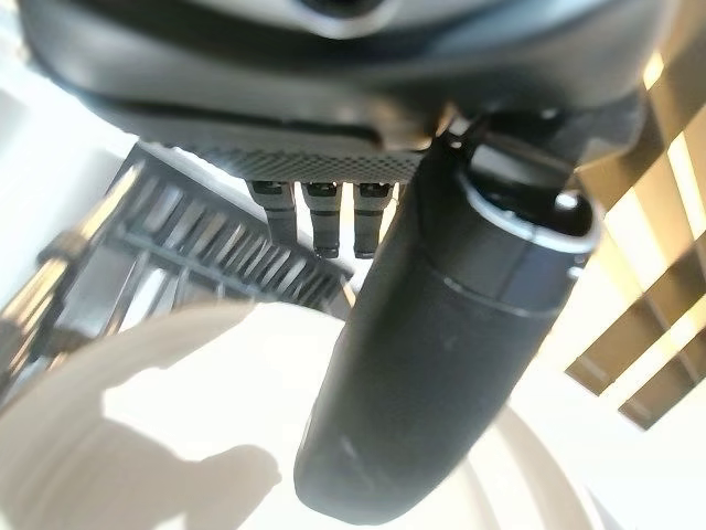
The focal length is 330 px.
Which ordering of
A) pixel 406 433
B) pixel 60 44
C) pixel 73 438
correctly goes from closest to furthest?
pixel 60 44 → pixel 406 433 → pixel 73 438

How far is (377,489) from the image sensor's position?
7.0 centimetres

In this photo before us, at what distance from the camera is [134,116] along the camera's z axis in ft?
0.17

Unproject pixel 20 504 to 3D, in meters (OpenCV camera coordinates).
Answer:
(-0.126, 0.080, 0.118)

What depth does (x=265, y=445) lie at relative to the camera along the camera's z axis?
0.15 metres

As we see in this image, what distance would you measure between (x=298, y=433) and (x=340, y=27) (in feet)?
0.51

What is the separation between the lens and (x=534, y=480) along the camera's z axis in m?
0.17

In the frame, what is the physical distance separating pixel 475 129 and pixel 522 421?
0.549ft

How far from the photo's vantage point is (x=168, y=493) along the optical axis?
138 millimetres

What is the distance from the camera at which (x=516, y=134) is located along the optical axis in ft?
0.17

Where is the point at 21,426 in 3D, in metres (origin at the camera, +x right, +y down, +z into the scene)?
(-0.134, 0.056, 0.128)

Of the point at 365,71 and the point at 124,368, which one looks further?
the point at 124,368

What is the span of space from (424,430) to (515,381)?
0.062ft

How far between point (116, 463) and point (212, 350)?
0.193ft

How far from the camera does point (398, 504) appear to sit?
0.07m

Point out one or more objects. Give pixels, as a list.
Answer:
- plate (164,442)

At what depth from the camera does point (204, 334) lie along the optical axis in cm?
14.4

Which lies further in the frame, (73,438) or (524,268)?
(73,438)
